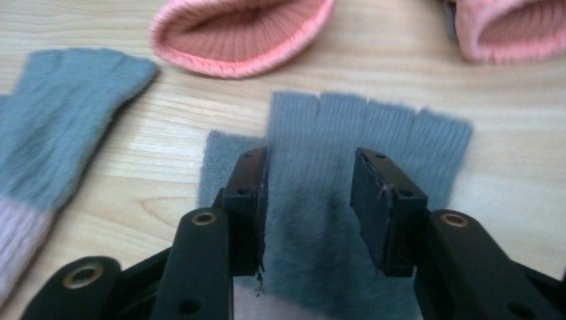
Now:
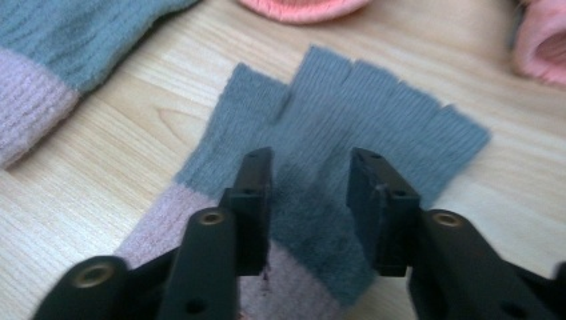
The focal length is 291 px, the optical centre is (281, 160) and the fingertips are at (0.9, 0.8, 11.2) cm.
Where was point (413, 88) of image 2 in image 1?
[383, 103]
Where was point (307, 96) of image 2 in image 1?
[287, 143]
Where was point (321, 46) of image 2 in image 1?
[283, 89]
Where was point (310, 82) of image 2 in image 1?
[285, 127]
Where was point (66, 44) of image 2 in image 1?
[25, 166]
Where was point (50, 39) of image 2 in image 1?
[6, 166]
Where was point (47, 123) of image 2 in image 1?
[23, 257]
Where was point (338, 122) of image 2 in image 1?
[326, 159]
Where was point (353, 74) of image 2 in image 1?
[322, 107]
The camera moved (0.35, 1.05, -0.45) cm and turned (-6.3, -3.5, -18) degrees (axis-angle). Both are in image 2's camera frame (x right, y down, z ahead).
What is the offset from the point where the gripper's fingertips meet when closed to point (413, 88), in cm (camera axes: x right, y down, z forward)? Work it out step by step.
In image 1: (383, 103)
Lens distortion: small
With the camera's turn undone = (383, 103) rotated by (6.3, 3.5, 18) degrees = (424, 107)
Disparity in y = 107 - 88 = 19 px
Pixels from centre = 107 - 160 = -53 px
Depth = (focal length * move down - pixels from centre * move ahead) / disparity = (291 * 1.05 - (-53) * (-0.45)) / 19 = (305.55 - 23.85) / 19 = 281.7 / 19 = 14.8 cm
Right of the camera = (x - centre x) * depth / focal length = (413 - 281) * 14.8 / 291 = 6.7 cm
Down from the camera = (y - centre y) * depth / focal length = (88 - 160) * 14.8 / 291 = -3.7 cm
From the fingertips = (right, down, depth) - fingertips = (6.7, -3.7, 14.8) - (0.9, 0.8, 11.2) = (5.8, -4.5, 3.6) cm
Would closing now pinch that exact spot? no
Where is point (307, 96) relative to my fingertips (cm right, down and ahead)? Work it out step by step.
In image 1: (287, 143)
Lens distortion: small
With the camera's turn undone = (287, 143) rotated by (6.3, 3.5, 18) degrees = (315, 117)
Disparity in y = 117 - 96 = 21 px
Pixels from centre = 117 - 160 = -43 px
Depth = (focal length * move down - pixels from centre * move ahead) / disparity = (291 * 1.05 - (-43) * (-0.45)) / 21 = (305.55 - 19.35) / 21 = 286.2 / 21 = 13.6 cm
Right of the camera = (x - centre x) * depth / focal length = (307 - 281) * 13.6 / 291 = 1.2 cm
Down from the camera = (y - centre y) * depth / focal length = (96 - 160) * 13.6 / 291 = -3.0 cm
From the fingertips = (right, down, depth) - fingertips = (1.2, -3.0, 13.6) - (0.9, 0.8, 11.2) = (0.3, -3.8, 2.4) cm
Would closing now pinch that exact spot? no
